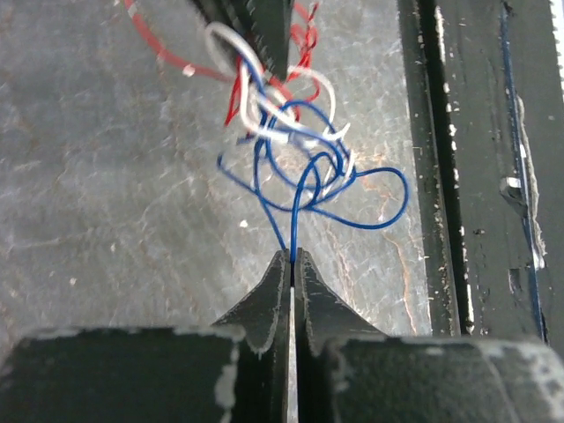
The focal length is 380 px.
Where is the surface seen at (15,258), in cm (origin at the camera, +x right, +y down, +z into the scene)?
(-13.8, 2.4, 20.1)

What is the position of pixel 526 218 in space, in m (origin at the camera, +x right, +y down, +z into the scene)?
(0.189, 0.006, 0.283)

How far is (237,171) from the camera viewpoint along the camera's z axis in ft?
0.765

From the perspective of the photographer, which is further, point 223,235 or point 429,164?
point 429,164

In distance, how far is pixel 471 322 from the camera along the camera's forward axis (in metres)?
0.267

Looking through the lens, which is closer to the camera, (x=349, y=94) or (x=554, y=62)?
(x=349, y=94)

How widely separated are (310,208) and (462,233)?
118 millimetres

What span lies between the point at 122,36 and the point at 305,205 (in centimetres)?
14.6

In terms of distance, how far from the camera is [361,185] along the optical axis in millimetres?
254

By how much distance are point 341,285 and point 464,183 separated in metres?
0.122

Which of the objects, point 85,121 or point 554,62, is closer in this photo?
point 85,121

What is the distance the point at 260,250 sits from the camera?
0.764ft

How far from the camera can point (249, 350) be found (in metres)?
0.040

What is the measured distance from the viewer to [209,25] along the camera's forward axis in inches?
5.13

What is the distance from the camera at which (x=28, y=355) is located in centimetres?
3.3

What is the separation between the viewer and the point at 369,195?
0.255 m

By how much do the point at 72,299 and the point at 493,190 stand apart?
0.945 feet
